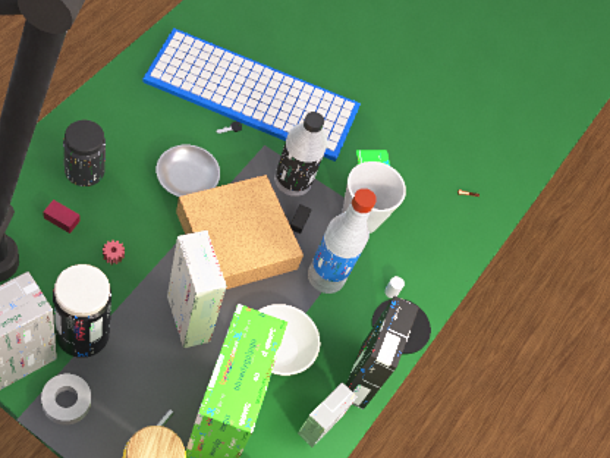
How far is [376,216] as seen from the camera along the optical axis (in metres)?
1.425

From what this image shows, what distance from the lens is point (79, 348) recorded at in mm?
1251

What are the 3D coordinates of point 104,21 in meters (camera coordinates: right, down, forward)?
(-0.583, -0.607, 2.631)

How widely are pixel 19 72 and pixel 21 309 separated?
0.347 m

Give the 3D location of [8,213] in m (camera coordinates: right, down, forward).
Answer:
(-0.410, -0.022, 1.229)

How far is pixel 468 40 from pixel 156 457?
103.1cm

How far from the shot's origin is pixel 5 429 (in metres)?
1.979

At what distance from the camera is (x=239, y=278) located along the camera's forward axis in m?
1.372

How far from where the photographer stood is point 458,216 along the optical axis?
5.084 ft

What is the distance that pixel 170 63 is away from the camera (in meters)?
1.569

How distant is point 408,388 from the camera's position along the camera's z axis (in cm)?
224.1

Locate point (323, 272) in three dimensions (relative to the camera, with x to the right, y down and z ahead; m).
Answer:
(0.027, 0.065, 1.377)

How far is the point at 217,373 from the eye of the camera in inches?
43.27

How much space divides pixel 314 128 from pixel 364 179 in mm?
151

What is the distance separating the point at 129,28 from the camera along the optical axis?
2635 millimetres
